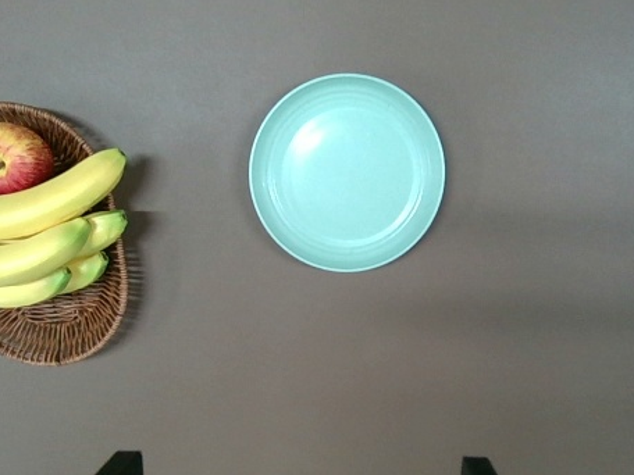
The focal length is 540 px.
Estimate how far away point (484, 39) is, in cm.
53.4
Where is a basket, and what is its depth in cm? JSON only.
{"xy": [56, 332], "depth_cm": 60.7}
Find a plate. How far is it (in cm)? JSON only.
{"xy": [346, 163], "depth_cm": 56.3}
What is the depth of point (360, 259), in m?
0.57
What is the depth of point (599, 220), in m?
0.57
